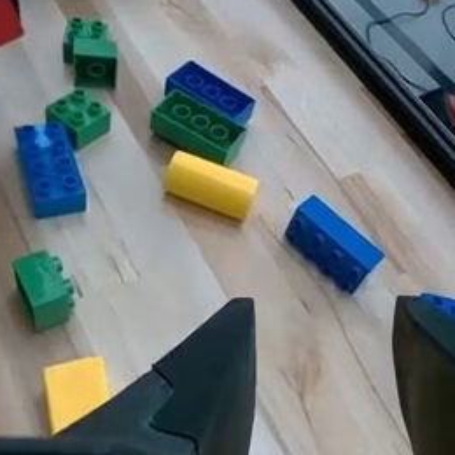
Judged by actual dimensions rather than image size, the smaller of the green block seen at (39, 277) and the blue block seen at (322, 235) is the green block.
The move from the yellow block seen at (207, 182) to the green block seen at (39, 277) in camera left/right, up/down and forward/back is 8 cm to the left, 6 cm down and 8 cm back.
The yellow block seen at (207, 182), compared to the blue block seen at (322, 235), appears on the left side in the image.
